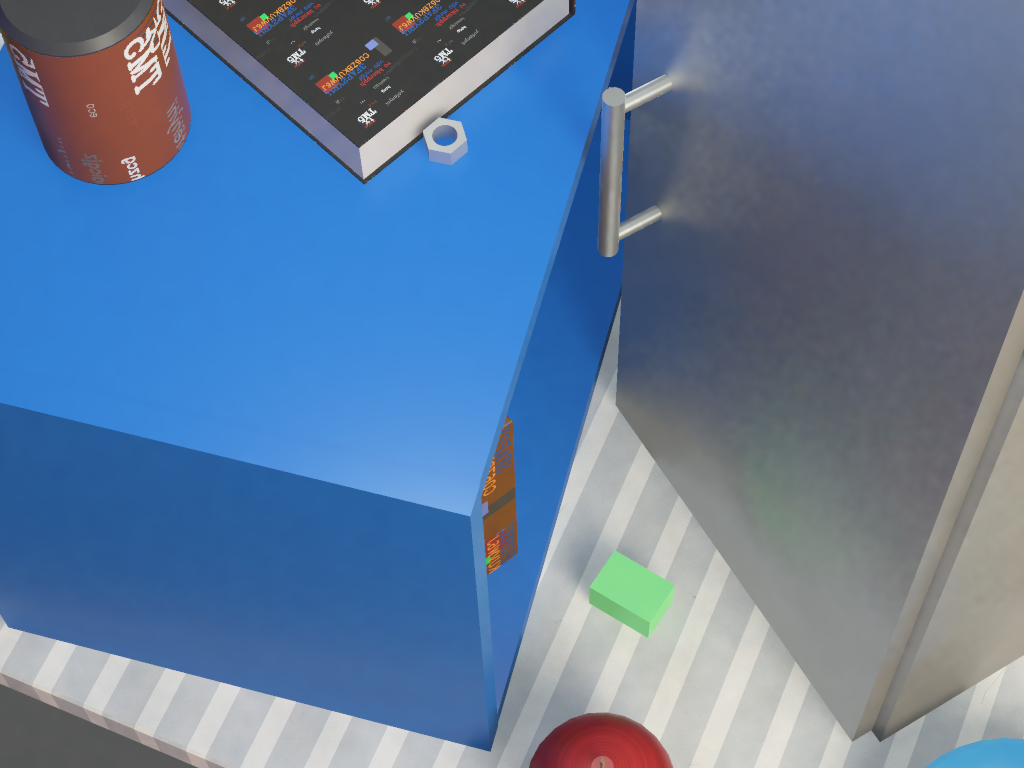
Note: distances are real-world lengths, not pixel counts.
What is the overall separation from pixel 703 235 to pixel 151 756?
103.4 centimetres

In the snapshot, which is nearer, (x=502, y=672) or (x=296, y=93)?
(x=296, y=93)

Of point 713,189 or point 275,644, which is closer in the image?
point 713,189

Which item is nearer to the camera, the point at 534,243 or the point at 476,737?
the point at 534,243

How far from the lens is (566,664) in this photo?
1245 mm

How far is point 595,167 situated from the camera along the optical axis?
4.571 ft

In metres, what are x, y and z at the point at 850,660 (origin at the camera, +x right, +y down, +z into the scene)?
(0.185, 0.151, 1.149)

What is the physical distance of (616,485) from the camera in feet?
4.266

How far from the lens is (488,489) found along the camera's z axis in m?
1.157

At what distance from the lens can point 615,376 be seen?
1337 millimetres

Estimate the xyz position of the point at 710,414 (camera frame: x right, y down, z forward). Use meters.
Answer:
(0.110, 0.017, 1.163)

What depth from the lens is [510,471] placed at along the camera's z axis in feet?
3.803

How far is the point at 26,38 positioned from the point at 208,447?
19.8 cm

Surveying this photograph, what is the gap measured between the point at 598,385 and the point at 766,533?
0.199 meters

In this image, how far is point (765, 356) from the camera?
41.04 inches

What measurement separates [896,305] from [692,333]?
25.8 cm

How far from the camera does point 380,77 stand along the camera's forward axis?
39.79 inches
